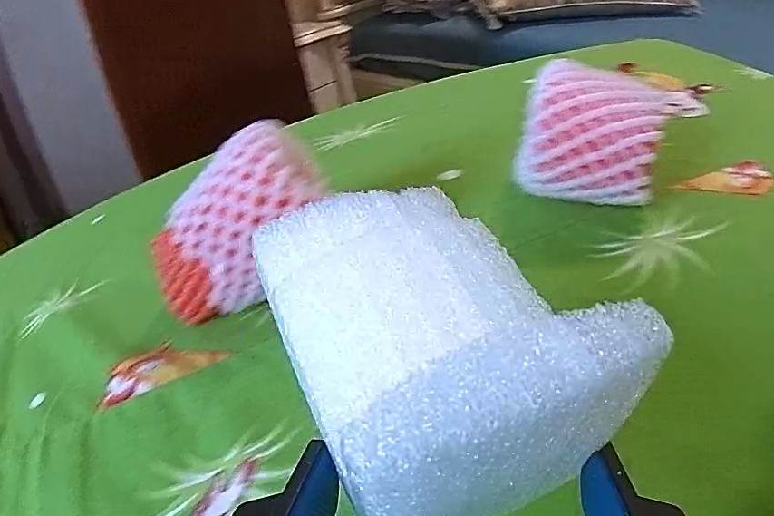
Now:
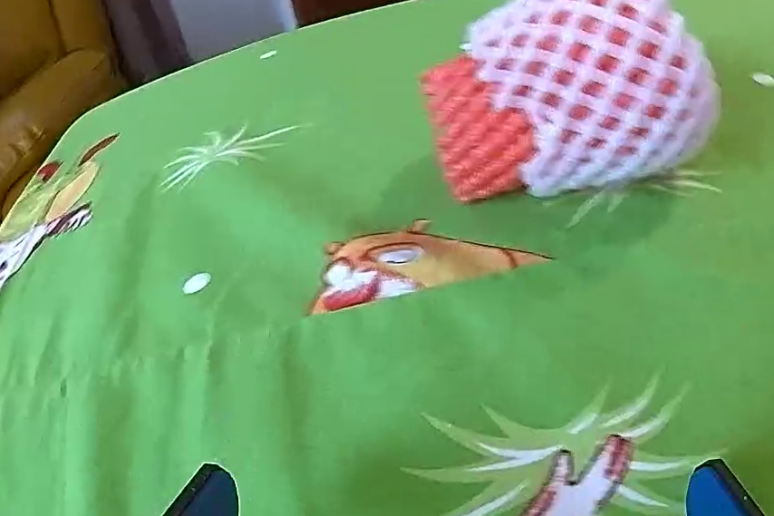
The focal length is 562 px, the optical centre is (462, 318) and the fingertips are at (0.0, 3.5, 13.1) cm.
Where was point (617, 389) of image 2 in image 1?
[256, 430]
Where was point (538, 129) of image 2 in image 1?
[212, 269]
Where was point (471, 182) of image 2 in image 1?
[188, 311]
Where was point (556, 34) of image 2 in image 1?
[212, 202]
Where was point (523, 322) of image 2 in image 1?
[211, 397]
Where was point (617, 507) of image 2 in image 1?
[245, 501]
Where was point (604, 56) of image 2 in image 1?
[238, 212]
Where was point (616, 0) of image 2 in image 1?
[243, 167]
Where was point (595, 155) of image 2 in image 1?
[250, 280]
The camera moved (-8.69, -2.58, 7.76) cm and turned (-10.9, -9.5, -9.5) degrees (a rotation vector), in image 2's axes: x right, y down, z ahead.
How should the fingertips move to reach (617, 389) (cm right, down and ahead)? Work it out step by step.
In image 1: (256, 430)
Lens distortion: too large to triangulate
Depth by eye ≈ 14.0 cm
Right of the camera = (x - centre x) × depth / focal length = (617 - 462) × 14.0 / 562 = 3.9 cm
Down from the camera = (y - centre y) × depth / focal length = (389 - 318) × 14.0 / 562 = 1.8 cm
Offset = (right, down, depth) - fingertips = (3.9, 1.8, 14.0) - (0.0, 3.5, 13.1) = (3.9, -1.7, 0.9) cm
Between the fingers? maybe
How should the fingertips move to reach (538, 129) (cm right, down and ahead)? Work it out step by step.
In image 1: (212, 269)
Lens distortion: too large to triangulate
Depth by eye ≈ 16.0 cm
Right of the camera ≈ 2.3 cm
Down from the camera ≈ -5.6 cm
Offset = (right, down, depth) - fingertips = (2.3, -5.6, 16.0) - (0.0, 3.5, 13.1) = (2.3, -9.1, 2.9) cm
Between the fingers? no
